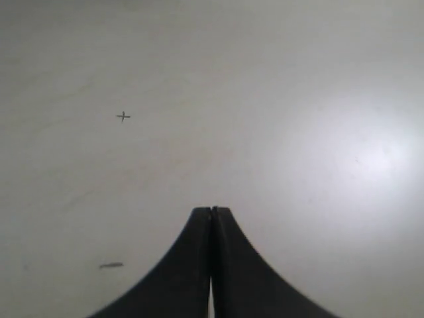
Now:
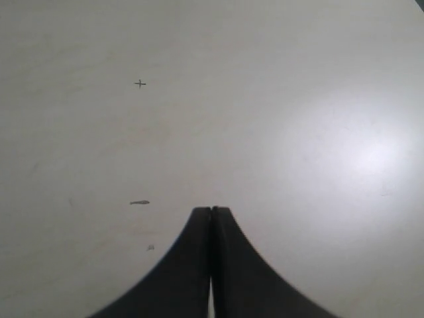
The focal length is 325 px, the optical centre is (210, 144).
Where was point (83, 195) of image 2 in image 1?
[37, 262]
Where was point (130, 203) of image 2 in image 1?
[95, 270]
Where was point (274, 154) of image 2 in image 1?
[272, 197]
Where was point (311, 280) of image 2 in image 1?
out of view
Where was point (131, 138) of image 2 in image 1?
[103, 185]
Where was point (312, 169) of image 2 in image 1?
[315, 213]
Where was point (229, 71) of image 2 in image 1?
[227, 96]
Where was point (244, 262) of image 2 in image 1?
on the gripper
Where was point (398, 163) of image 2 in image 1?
[410, 202]
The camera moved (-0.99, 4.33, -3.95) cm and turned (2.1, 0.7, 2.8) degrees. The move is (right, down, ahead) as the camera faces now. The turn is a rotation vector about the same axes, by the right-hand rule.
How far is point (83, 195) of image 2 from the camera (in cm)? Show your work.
In image 1: (37, 262)
Lens distortion: small
Without the rotation = (37, 262) rotated by (-2.1, -0.7, -2.8) degrees = (36, 285)
Disparity in y = 285 - 195 = 90 px
Pixels from centre = 285 - 144 = 141 px
Depth = (focal length × move down - pixels from centre × move ahead) / disparity = (325 × 4.33 - 141 × (-3.95)) / 90 = (1407.25 - (-556.95)) / 90 = 1964.2 / 90 = 21.8 cm
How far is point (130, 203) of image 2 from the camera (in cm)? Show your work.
In image 1: (95, 270)
Lens distortion: small
Without the rotation = (95, 270) rotated by (-2.1, -0.7, -2.8) degrees = (95, 290)
Disparity in y = 290 - 203 = 87 px
Pixels from centre = 290 - 144 = 146 px
Depth = (focal length × move down - pixels from centre × move ahead) / disparity = (325 × 4.33 - 146 × (-3.95)) / 87 = (1407.25 - (-576.7)) / 87 = 1983.95 / 87 = 22.8 cm
